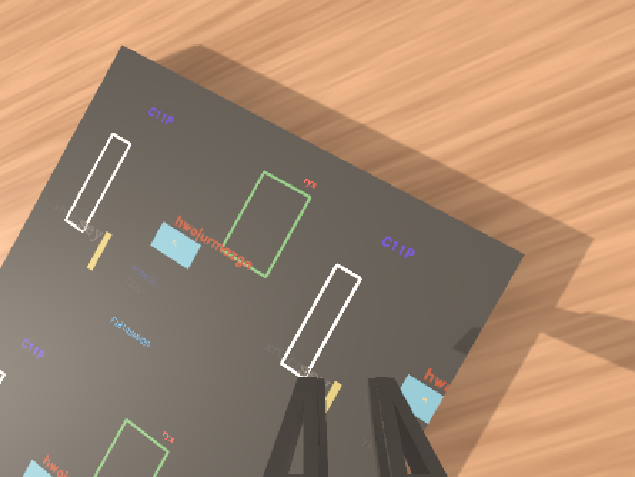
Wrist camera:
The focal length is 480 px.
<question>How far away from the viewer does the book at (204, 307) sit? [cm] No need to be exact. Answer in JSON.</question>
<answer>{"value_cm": 15}</answer>
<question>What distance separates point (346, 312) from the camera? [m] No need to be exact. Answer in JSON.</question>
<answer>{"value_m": 0.14}</answer>
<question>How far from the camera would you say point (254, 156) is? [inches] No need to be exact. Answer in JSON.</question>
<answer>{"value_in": 6}</answer>
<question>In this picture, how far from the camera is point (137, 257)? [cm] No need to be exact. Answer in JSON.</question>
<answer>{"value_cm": 16}</answer>
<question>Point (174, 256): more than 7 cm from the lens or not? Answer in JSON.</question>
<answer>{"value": true}</answer>
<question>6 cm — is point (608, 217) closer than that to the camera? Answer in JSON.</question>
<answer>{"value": false}</answer>
